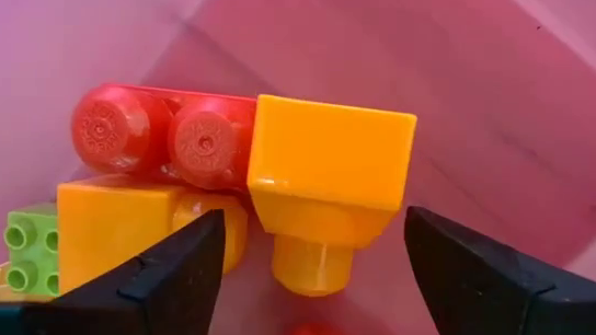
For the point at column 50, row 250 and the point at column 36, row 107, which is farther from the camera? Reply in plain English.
the point at column 36, row 107
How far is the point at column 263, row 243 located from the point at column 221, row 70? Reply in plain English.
Approximately 70 mm.
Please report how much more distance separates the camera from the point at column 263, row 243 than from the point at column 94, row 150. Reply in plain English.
Depth difference is 38 mm.
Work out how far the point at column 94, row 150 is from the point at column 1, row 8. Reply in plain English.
Around 100 mm, point to point.
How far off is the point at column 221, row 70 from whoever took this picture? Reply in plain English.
That's 139 mm.
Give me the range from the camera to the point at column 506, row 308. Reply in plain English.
That's 69 mm.
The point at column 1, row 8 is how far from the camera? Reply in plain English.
Looks like 148 mm.
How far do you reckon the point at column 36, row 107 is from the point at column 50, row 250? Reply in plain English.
Best guess: 65 mm.
